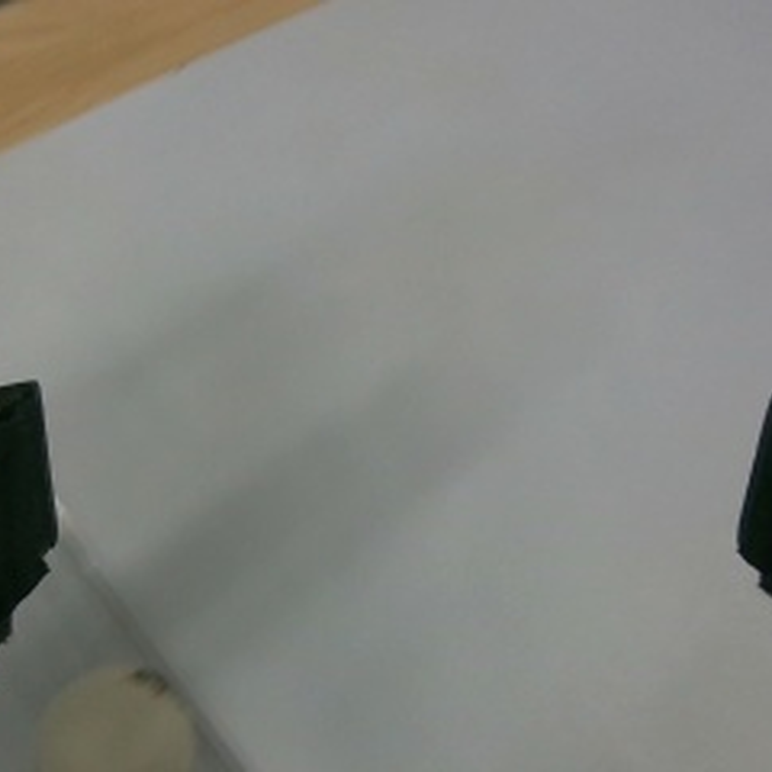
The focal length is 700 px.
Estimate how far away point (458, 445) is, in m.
0.254
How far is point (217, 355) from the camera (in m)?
0.256
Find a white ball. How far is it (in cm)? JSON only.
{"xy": [117, 728], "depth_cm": 17.9}
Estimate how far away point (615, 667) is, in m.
0.230
